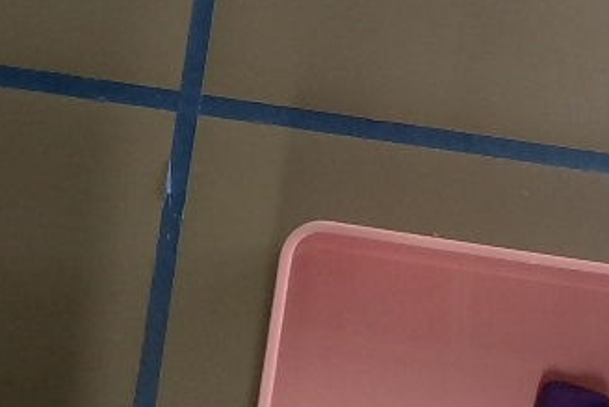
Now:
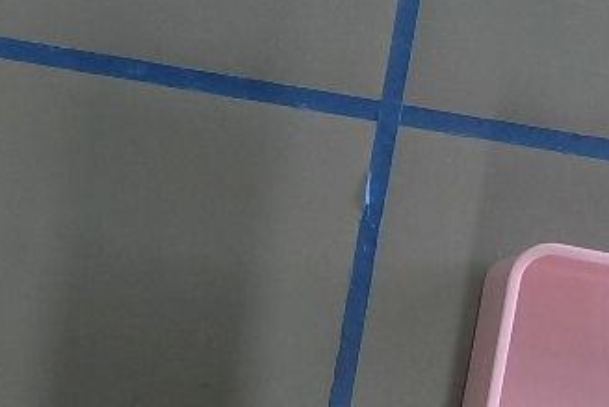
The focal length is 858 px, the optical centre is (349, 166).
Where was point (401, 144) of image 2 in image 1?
[201, 133]
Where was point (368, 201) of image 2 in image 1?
[170, 190]
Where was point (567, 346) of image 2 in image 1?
[366, 323]
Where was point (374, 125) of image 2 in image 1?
[174, 115]
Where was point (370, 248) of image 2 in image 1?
[173, 236]
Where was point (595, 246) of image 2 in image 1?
[391, 226]
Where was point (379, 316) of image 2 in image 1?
[184, 303]
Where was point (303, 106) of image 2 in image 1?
[101, 99]
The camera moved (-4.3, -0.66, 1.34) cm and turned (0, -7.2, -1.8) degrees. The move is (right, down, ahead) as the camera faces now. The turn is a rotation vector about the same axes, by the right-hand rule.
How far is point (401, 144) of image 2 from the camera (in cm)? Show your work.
Match in image 1: (201, 133)
Lens distortion: small
Corrected for the turn = (201, 133) rotated by (0, 7.2, 1.8) degrees = (311, 131)
Parallax in x = 311 − 401 = -90 px
Pixels from centre = 311 − 349 = -38 px
Depth = (focal length × move right − pixels from centre × move ahead) / parallax = (858 × (-4.3) − (-38) × 1.34) / (-90) = (-3689.4 − (-50.92)) / (-90) = -3638.48 / (-90) = 40.4 cm
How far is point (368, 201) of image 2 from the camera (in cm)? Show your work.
Match in image 1: (170, 190)
Lens distortion: small
Corrected for the turn = (170, 190) rotated by (0, 7.2, 1.8) degrees = (280, 186)
Parallax in x = 280 − 368 = -88 px
Pixels from centre = 280 − 349 = -69 px
Depth = (focal length × move right − pixels from centre × move ahead) / parallax = (858 × (-4.3) − (-69) × 1.34) / (-88) = (-3689.4 − (-92.46)) / (-88) = -3596.94 / (-88) = 40.9 cm
